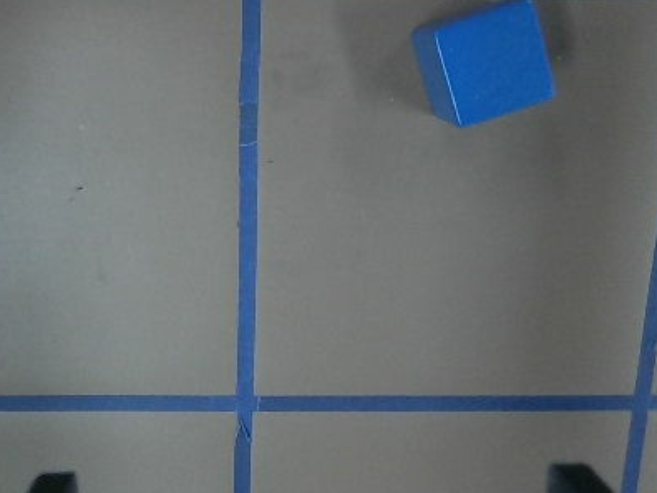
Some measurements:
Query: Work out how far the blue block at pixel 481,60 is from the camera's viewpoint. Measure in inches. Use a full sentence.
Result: The blue block at pixel 481,60 lies at roughly 14.4 in from the camera.
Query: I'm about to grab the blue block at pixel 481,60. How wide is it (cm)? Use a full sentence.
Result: A gripper closing on the blue block at pixel 481,60 needs an opening of about 6.4 cm.
